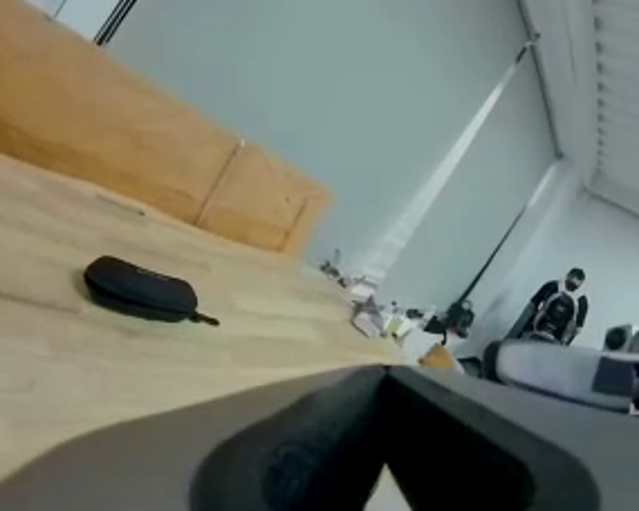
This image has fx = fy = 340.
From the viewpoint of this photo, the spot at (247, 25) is 87.0cm away.
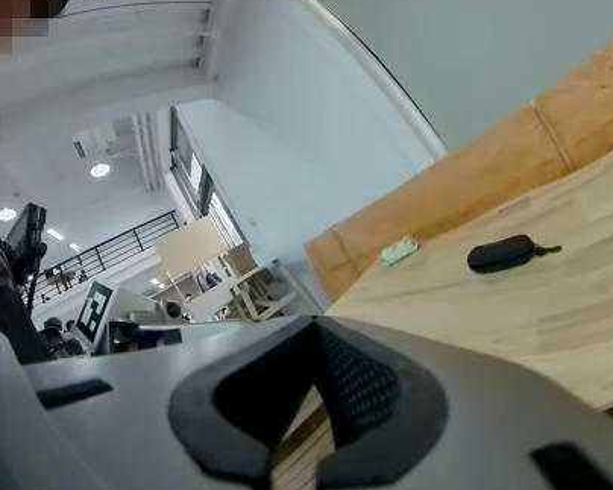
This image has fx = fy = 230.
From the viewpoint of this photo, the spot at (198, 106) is 216.2cm away.
